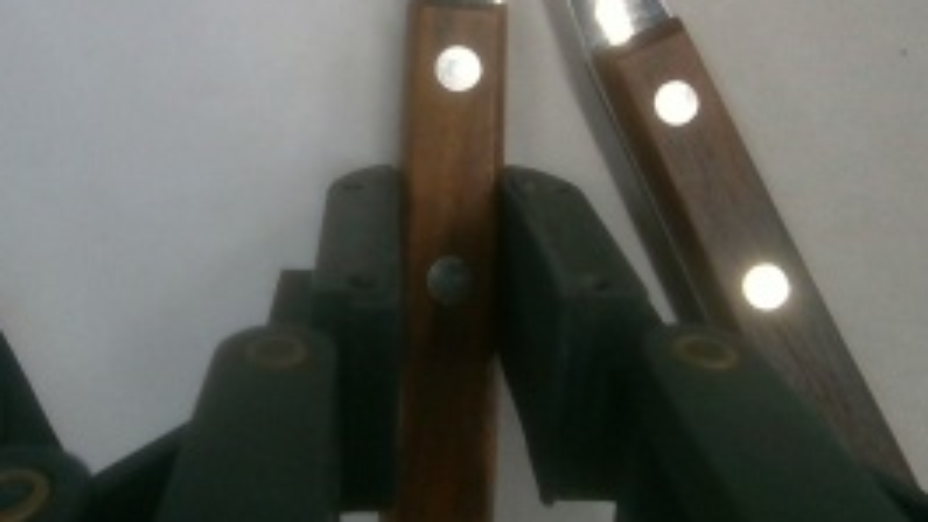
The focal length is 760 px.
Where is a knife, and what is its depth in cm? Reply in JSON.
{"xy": [754, 292], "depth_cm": 8.8}
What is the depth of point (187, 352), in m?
0.116
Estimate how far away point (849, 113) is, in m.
0.112
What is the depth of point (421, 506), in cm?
8.6
